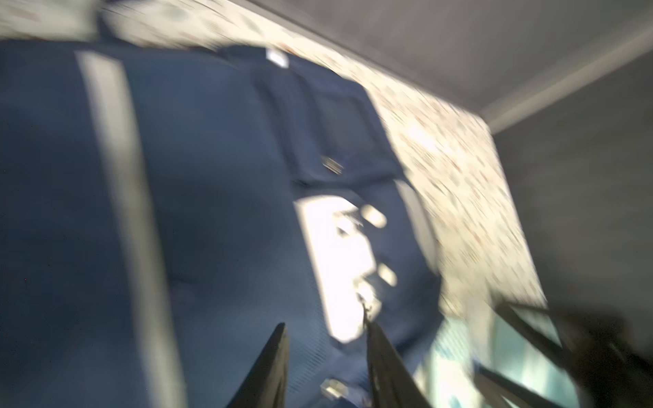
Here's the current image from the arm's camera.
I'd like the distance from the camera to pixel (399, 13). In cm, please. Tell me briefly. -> In this image, the depth of pixel (399, 13) is roughly 41.3 centimeters.
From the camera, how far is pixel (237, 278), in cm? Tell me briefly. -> The distance from the camera to pixel (237, 278) is 15.7 centimeters.
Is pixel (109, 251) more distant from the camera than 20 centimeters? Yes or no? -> No
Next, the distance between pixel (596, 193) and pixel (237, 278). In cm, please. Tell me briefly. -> The direct distance between pixel (596, 193) and pixel (237, 278) works out to 74.2 centimeters.
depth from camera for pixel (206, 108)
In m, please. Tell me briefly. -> In this image, the depth of pixel (206, 108) is roughly 0.171 meters.
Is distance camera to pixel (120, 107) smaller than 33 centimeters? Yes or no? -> Yes
